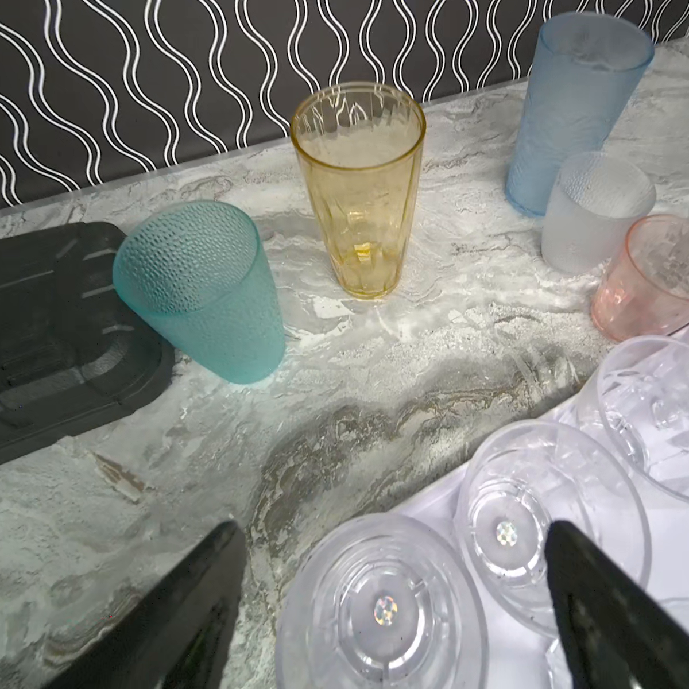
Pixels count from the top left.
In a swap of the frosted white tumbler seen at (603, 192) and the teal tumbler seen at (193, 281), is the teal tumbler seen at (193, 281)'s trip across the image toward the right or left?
Right.
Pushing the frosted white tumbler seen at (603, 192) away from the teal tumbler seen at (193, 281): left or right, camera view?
Right.
